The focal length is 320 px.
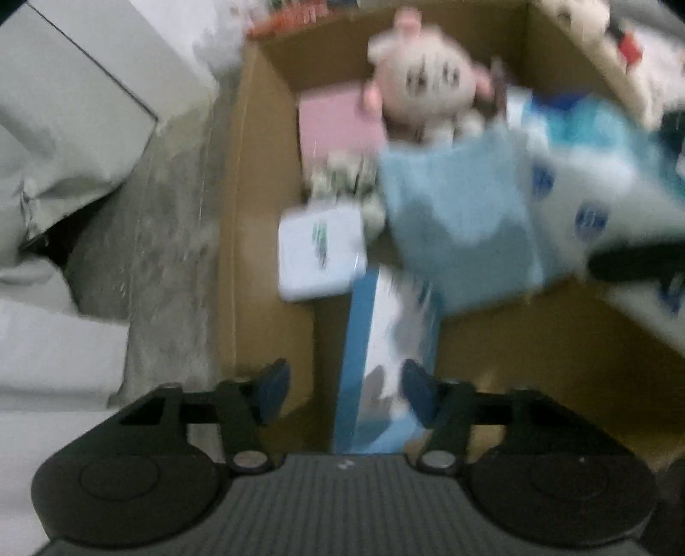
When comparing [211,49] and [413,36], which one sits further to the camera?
[211,49]

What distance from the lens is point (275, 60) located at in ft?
0.810

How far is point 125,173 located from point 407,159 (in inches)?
55.14

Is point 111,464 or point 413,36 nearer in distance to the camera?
point 111,464

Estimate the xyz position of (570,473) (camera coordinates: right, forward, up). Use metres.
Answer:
(0.047, 0.045, -0.037)

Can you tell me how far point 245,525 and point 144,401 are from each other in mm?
59

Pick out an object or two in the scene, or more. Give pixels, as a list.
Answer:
- white packet (321,252)

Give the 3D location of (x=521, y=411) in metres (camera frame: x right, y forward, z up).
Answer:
(0.050, 0.076, -0.034)

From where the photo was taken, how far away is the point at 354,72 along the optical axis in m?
0.257

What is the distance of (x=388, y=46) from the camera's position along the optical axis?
19.7 centimetres

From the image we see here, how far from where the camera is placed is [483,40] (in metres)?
0.214

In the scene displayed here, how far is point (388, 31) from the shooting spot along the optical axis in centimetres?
21.3

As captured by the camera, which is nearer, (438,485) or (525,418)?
(438,485)

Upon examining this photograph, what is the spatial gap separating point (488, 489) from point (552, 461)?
1.8 centimetres

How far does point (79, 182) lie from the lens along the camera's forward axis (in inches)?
34.91

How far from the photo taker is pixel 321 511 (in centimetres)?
4.5

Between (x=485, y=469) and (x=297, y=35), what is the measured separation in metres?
0.329

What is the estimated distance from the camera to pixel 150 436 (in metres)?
0.061
